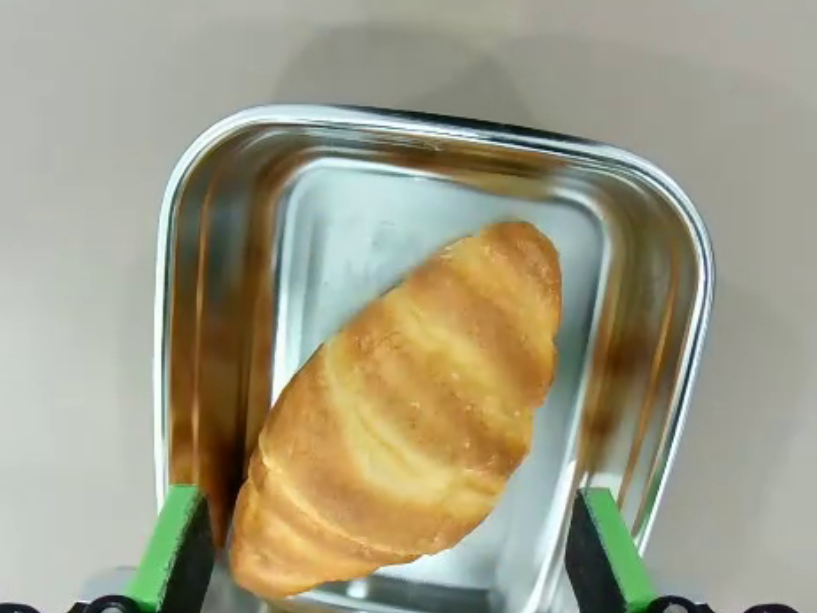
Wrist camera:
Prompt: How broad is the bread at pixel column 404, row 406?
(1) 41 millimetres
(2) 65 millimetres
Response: 2

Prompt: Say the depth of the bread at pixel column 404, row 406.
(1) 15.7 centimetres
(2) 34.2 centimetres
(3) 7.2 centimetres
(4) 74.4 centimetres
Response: 1

